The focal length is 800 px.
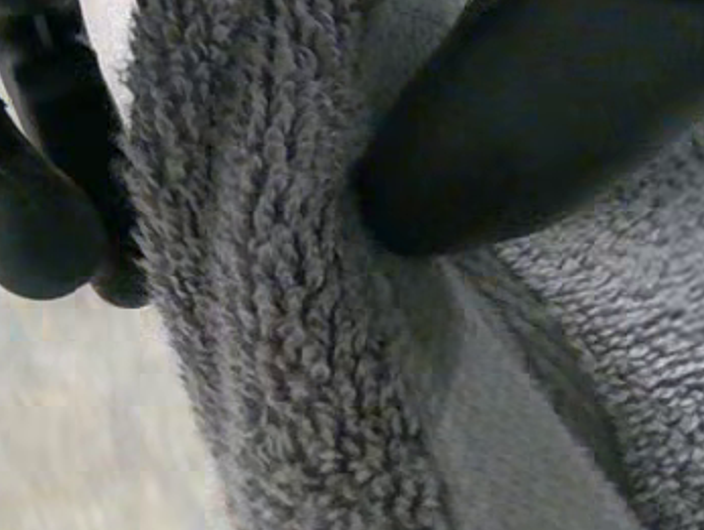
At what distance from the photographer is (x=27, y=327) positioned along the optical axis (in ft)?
2.036

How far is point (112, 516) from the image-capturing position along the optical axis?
0.620 metres

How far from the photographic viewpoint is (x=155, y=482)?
24.87 inches

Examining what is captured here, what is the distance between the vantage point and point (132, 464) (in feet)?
2.064

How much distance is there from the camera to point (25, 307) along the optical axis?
622mm

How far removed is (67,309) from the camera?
63.1 cm

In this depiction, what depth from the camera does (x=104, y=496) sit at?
2.036ft
